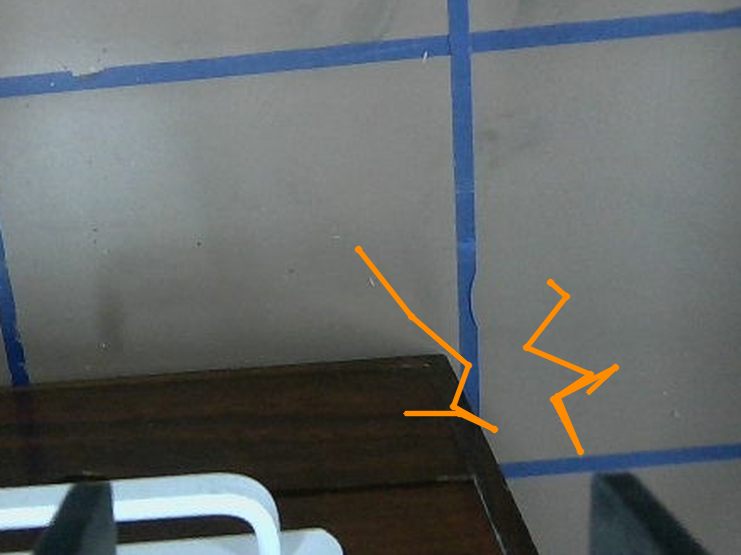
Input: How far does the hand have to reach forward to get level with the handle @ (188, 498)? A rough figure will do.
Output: ~92 millimeters
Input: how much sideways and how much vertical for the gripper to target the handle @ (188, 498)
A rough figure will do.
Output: 46 millimeters left and 47 millimeters down
